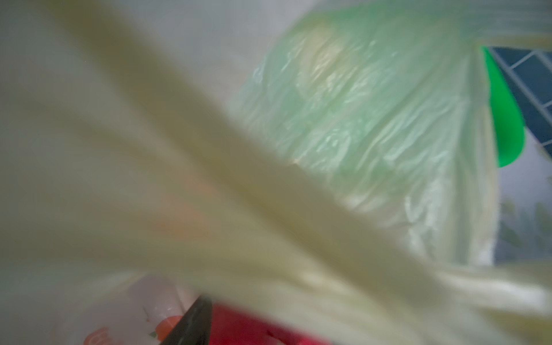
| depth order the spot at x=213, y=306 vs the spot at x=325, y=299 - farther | the spot at x=325, y=299 |
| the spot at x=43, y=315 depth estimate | 172 mm |
